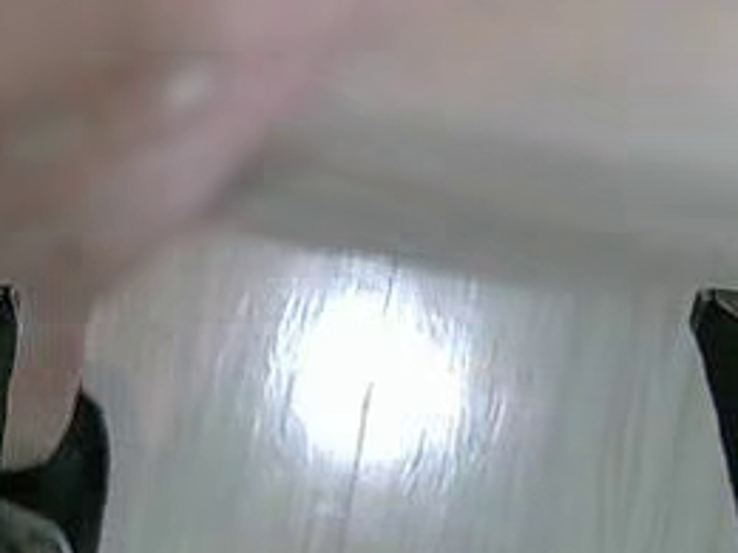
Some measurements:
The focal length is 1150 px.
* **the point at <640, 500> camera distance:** 66.9 cm.
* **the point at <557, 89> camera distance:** 25.0 cm.
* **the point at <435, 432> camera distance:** 65.4 cm.
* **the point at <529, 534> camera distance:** 66.1 cm.
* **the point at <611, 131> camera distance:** 26.1 cm.
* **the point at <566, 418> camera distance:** 66.2 cm.
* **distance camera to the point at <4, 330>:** 10.6 cm.
